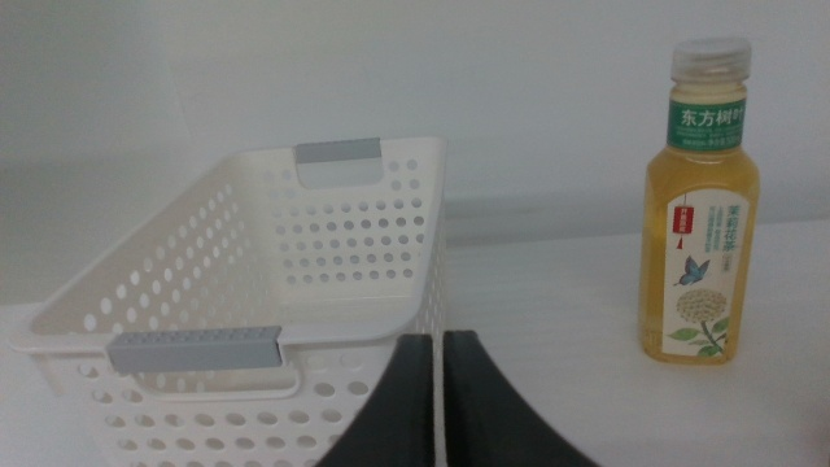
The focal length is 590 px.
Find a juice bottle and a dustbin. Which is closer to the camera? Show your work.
Juice bottle: at (702, 201), depth: about 33.9 cm
Dustbin: at (260, 299), depth: about 49.6 cm
Comparison: 33.9 < 49.6
Answer: juice bottle
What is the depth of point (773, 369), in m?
0.383
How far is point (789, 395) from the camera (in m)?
0.362
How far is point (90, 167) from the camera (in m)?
0.622
